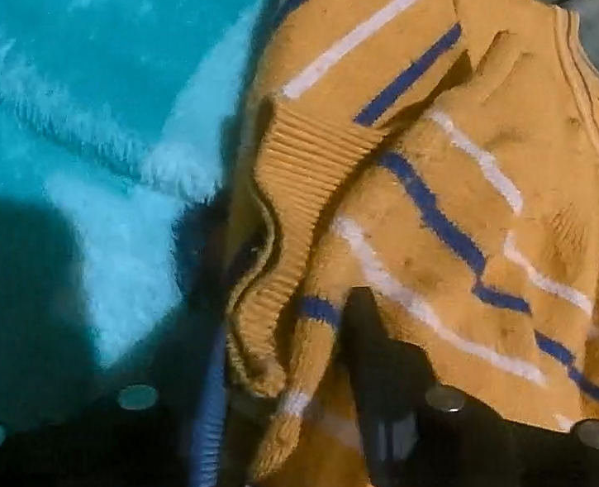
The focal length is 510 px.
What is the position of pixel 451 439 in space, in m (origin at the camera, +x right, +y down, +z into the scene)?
(0.024, 0.032, 0.075)

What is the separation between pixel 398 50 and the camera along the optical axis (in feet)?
0.472

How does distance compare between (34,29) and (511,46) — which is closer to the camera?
(34,29)

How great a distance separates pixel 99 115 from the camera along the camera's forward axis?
115 mm

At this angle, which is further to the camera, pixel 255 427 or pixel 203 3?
pixel 203 3

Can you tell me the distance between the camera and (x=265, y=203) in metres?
0.110

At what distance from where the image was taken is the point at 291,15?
0.435 feet

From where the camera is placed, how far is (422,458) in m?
0.076

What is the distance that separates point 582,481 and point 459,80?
0.131 metres

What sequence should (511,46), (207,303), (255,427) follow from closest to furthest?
1. (255,427)
2. (207,303)
3. (511,46)

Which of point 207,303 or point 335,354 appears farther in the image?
point 207,303

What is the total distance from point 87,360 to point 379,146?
3.46 inches

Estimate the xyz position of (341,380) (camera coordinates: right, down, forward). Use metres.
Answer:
(0.009, 0.029, 0.103)

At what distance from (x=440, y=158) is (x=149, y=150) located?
0.074 meters

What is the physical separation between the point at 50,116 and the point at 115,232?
0.105ft

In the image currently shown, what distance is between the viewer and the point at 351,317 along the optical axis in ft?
0.339

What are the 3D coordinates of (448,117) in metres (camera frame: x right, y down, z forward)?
(0.041, -0.033, 0.131)

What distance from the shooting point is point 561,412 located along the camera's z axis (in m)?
0.155

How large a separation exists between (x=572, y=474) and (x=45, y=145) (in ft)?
0.413

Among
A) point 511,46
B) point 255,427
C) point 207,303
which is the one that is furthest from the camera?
point 511,46

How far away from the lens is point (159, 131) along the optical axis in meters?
0.123

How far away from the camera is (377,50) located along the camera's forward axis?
140 mm

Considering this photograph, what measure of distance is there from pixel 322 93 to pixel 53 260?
79 mm
